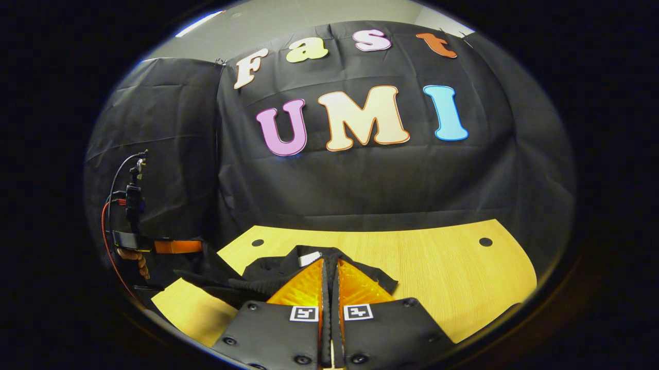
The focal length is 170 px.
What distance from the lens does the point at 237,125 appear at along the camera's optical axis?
81.9 centimetres

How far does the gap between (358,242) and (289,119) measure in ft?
2.335

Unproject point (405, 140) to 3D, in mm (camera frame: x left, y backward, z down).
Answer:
(-331, -618, -293)

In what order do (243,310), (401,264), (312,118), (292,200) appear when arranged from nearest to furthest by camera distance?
1. (243,310)
2. (401,264)
3. (312,118)
4. (292,200)

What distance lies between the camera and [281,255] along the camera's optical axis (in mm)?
524

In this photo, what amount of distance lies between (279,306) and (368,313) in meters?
0.044

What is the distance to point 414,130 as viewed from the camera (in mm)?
589

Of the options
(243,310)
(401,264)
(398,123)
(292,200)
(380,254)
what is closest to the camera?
(243,310)

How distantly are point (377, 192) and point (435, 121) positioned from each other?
0.459m

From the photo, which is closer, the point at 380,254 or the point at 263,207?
the point at 380,254

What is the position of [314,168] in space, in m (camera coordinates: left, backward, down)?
(0.059, -0.794, -0.177)

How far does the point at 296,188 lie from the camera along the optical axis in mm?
861

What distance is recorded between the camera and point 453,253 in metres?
0.357

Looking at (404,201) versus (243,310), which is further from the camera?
(404,201)

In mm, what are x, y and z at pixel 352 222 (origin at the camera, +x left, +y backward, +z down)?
(-129, -836, 121)

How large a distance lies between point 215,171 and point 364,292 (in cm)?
110.1

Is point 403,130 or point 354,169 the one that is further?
point 354,169

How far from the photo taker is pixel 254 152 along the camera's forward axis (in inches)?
33.97

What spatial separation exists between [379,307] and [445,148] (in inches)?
30.24

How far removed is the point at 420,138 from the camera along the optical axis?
0.592 metres

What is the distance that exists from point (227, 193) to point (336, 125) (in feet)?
2.491

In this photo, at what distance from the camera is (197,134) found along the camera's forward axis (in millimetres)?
692

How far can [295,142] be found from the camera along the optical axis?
775 mm
